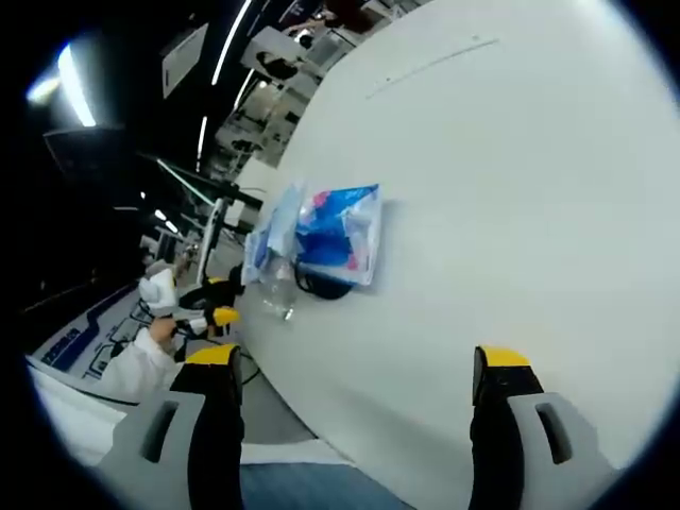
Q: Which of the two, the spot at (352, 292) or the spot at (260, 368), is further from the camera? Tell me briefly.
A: The spot at (260, 368) is further away.
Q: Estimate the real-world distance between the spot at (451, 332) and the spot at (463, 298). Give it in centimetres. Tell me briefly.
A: 2.7 cm or so.
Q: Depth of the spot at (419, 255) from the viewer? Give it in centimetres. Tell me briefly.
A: 19.2 cm.
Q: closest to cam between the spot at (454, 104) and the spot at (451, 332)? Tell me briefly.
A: That's the spot at (451, 332).
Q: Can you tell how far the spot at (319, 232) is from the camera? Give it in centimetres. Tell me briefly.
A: I'd say 24.3 cm.
